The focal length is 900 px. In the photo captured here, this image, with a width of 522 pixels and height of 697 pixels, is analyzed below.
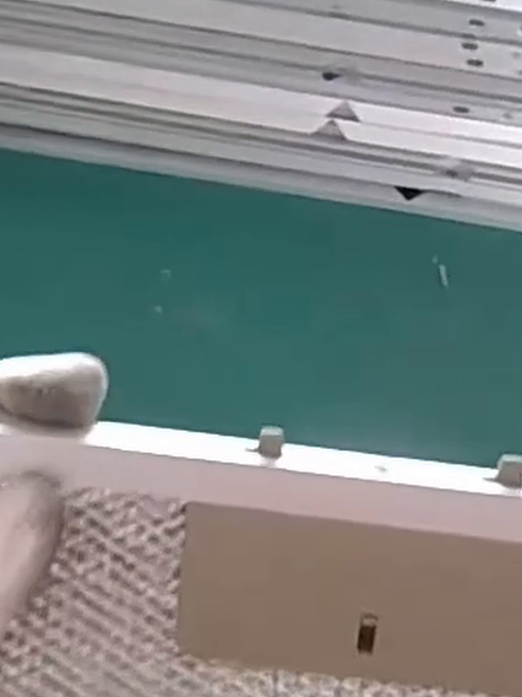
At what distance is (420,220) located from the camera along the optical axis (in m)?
0.53

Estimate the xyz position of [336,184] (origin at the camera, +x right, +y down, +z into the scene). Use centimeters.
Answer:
(4.5, -9.7, 53.0)

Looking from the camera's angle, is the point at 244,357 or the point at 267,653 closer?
the point at 267,653

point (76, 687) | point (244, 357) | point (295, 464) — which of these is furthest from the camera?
point (244, 357)

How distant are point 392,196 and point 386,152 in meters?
0.03

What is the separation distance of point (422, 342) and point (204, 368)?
4.85 inches

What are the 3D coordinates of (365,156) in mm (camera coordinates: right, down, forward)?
(62, -113, 525)

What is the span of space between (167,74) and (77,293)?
140 mm

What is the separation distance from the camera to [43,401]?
19.7 centimetres

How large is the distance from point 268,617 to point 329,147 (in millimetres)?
358

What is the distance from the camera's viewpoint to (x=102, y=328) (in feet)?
1.66

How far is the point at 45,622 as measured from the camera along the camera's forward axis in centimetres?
21.9

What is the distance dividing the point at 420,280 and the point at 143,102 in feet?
0.63

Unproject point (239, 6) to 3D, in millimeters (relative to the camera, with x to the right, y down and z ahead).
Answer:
(-12, -197, 502)

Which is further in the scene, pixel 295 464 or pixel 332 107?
pixel 332 107

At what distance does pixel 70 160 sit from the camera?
54.6 cm

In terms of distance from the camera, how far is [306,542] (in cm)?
21.4

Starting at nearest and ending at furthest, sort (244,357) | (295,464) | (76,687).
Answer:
(295,464) < (76,687) < (244,357)

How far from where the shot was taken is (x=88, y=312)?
1.692 feet

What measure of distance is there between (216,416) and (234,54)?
209mm

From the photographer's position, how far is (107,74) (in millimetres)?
522

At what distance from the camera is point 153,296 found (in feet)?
1.69

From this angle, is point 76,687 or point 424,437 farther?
point 424,437
